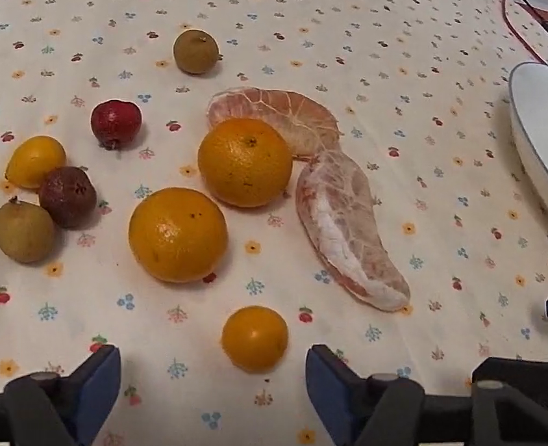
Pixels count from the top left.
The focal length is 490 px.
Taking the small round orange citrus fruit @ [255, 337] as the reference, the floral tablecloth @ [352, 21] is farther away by 19.1 cm.
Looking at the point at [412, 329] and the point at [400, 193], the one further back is the point at [400, 193].
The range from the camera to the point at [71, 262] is 19.0 cm.
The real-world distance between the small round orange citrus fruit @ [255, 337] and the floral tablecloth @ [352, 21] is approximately 28.9 cm.
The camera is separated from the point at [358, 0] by 39.3 cm.
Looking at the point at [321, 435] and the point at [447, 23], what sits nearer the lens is the point at [321, 435].
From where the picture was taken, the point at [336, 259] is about 21.2 cm away.
